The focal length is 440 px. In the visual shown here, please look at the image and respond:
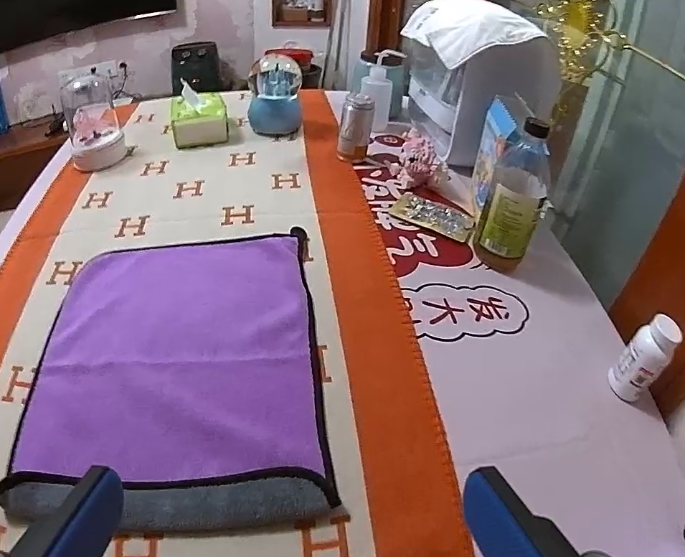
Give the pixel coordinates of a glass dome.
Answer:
(95, 128)

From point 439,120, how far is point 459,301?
37.8 centimetres

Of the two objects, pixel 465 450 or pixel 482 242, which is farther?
pixel 482 242

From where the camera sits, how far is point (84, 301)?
439 millimetres

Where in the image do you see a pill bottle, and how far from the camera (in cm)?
[643,358], 38.2 cm

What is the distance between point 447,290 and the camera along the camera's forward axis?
516 millimetres

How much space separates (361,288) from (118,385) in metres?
0.281

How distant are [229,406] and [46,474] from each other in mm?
173

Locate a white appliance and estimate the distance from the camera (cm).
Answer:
(471, 75), 62.5 cm

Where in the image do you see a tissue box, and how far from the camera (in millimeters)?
(200, 121), 713 millimeters

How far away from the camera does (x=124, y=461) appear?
0.310 meters

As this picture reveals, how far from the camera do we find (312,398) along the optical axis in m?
0.381

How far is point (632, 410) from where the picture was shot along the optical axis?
0.412 metres

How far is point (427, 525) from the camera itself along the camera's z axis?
30.5 centimetres

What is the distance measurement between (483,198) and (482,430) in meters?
0.343

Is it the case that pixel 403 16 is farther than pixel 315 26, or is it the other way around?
pixel 315 26

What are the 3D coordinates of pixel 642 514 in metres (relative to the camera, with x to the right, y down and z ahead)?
(0.311, 0.215, 0.317)

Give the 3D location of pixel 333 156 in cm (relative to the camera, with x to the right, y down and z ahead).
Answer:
(-1.3, -21.1, 74.4)

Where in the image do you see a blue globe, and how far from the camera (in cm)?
(277, 100), 75.2 cm

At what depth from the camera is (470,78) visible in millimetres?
630

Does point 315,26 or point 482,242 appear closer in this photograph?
point 482,242

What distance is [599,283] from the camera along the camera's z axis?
707 millimetres
